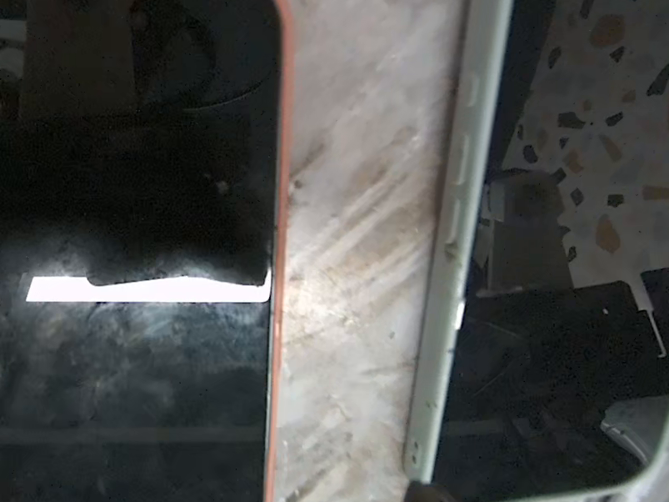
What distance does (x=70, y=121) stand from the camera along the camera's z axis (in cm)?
9.5

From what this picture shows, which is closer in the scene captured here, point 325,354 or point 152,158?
point 152,158

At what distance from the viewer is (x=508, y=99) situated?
0.13 metres

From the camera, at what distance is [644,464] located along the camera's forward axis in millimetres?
203

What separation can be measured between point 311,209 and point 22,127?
0.226 ft

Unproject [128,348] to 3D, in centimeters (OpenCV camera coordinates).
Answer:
(-4.5, 2.1, 11.9)

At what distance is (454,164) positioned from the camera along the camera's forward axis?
0.458 feet

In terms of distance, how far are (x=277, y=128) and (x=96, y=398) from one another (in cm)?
6.9

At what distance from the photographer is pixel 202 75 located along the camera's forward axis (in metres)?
0.10

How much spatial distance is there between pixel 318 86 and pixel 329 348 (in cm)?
6.4

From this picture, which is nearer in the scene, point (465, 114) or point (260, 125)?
point (260, 125)

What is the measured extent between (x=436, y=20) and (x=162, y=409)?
3.99 inches

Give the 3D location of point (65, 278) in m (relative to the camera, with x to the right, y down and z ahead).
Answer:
(-0.054, 0.006, 0.106)

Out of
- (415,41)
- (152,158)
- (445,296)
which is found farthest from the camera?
(445,296)

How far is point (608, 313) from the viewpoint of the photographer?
0.560 ft

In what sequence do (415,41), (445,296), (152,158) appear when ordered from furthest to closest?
(445,296), (415,41), (152,158)

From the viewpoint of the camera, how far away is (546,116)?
13.8 centimetres

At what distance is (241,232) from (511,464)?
4.22 inches

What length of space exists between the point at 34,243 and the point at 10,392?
0.114 ft

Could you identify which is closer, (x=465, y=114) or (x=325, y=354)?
(x=465, y=114)

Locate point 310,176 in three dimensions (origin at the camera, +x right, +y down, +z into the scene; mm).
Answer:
(-6, -16, 133)

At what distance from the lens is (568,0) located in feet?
0.42

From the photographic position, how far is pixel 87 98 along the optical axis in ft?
0.31
